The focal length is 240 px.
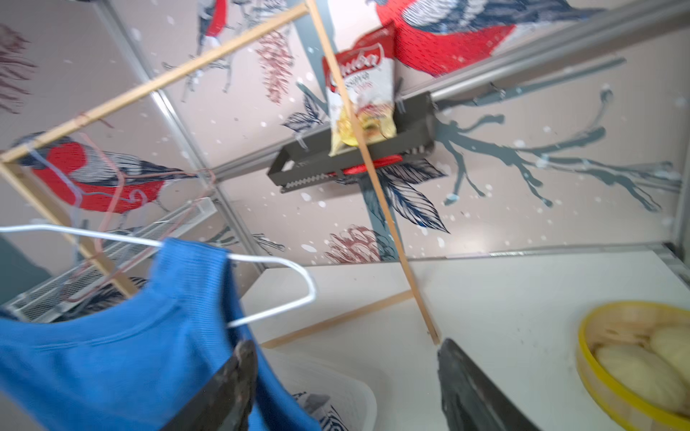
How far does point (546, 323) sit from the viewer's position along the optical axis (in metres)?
0.445

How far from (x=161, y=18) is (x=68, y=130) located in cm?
47.6

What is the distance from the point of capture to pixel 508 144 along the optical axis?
546mm

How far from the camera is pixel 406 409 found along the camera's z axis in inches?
16.17

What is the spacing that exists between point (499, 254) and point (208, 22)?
37.68 inches

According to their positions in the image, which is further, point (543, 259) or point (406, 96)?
point (543, 259)

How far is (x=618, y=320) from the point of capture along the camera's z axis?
1.197ft

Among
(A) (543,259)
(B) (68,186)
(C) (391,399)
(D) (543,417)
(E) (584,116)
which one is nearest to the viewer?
(D) (543,417)

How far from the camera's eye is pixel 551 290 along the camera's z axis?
1.614 ft

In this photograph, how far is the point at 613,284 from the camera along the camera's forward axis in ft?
1.500

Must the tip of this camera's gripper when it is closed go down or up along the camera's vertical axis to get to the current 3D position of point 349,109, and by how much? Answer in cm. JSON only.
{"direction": "up", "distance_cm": 21.4}

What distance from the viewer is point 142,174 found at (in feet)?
2.447

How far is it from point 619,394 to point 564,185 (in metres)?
0.398

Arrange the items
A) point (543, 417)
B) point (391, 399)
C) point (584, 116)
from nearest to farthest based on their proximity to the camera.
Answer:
point (543, 417) → point (391, 399) → point (584, 116)

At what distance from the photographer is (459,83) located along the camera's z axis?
0.472 metres

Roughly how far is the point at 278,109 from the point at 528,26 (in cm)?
59.0

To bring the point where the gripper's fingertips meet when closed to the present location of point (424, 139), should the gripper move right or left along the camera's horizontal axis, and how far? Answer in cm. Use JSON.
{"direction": "right", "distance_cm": 13.8}

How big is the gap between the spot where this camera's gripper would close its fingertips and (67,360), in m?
0.227

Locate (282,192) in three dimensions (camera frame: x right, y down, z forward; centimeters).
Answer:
(-16.6, -5.1, 63.6)

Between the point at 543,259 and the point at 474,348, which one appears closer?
the point at 474,348

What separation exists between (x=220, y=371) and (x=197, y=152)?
96.4 centimetres

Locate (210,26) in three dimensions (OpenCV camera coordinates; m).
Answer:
(-0.366, -0.470, 0.650)

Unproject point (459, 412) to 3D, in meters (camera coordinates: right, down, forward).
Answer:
(0.039, 0.064, 0.082)

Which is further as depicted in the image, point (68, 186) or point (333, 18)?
point (68, 186)

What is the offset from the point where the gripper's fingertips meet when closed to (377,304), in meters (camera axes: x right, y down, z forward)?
(0.081, 0.167, 0.524)

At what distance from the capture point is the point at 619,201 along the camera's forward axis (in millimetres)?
518

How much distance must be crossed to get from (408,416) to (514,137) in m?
0.560
